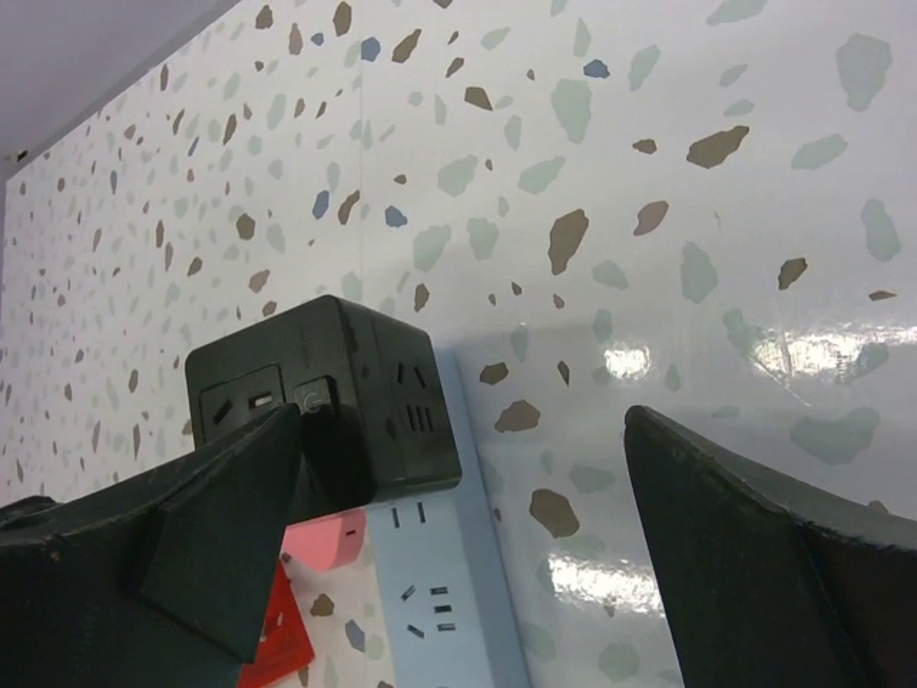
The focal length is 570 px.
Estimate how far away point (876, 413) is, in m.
0.154
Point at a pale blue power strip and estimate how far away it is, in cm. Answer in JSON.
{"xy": [450, 622], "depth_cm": 20.4}
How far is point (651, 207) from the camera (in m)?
0.194
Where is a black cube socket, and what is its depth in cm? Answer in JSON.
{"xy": [358, 371], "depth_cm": 15.3}
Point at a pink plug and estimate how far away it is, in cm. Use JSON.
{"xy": [325, 543], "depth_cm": 26.2}
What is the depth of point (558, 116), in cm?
21.7
